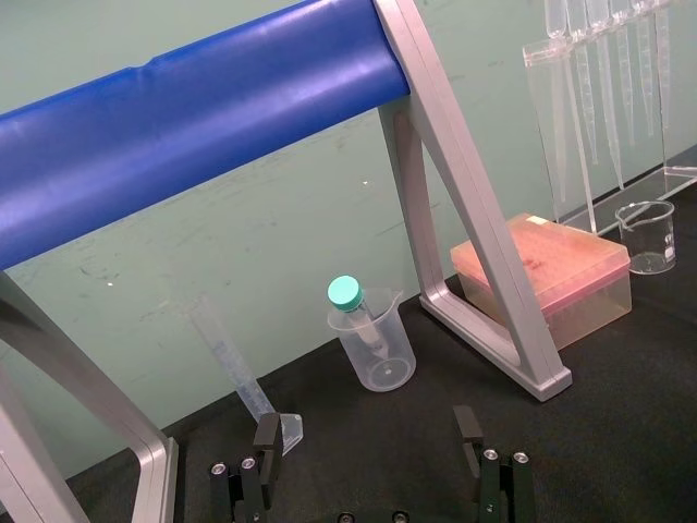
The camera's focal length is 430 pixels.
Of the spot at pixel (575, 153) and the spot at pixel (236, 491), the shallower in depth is the spot at pixel (236, 491).
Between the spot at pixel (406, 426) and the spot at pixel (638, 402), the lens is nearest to the spot at pixel (638, 402).
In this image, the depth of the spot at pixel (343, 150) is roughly 0.666 m.
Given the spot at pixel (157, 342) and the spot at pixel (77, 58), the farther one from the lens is the spot at pixel (157, 342).
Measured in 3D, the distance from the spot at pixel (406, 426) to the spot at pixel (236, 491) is 0.192 m.
